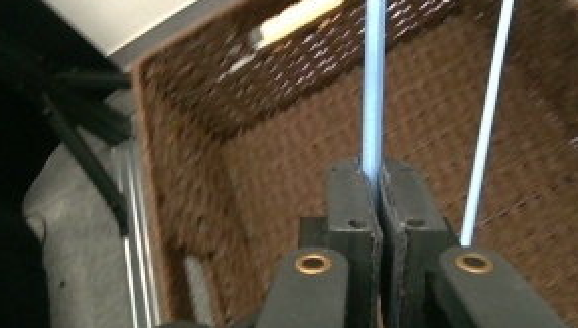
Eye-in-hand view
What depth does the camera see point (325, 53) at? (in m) 0.377 m
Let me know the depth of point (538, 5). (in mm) 248 mm
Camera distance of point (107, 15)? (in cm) 139.3 cm
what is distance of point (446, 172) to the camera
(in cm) 32.4 cm
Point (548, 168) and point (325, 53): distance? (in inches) 7.8 in
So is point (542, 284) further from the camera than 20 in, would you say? no
